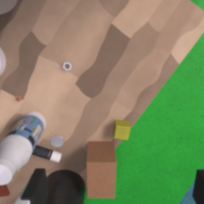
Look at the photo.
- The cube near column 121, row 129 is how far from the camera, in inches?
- About 14.0 in.
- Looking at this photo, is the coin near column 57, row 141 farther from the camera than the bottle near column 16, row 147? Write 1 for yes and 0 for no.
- 1
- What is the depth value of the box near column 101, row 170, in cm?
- About 34.1 cm.
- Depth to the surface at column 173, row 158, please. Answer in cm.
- About 41.1 cm.
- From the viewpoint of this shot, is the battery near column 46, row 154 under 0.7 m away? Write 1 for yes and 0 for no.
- 1
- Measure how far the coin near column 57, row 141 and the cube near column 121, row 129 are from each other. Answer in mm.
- About 124 mm.
